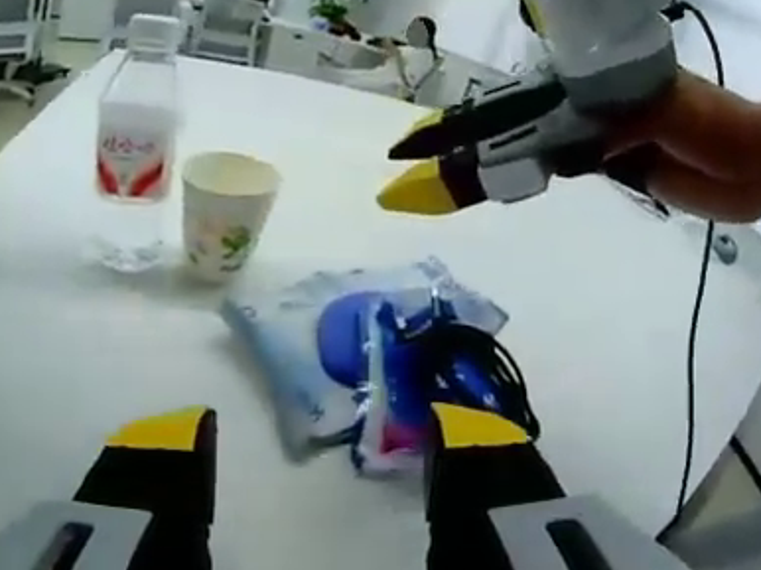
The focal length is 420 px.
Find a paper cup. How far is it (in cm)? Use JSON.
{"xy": [227, 212], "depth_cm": 26.5}
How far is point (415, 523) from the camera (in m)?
0.179
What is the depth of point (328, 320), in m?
0.287
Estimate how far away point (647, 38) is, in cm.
12.3
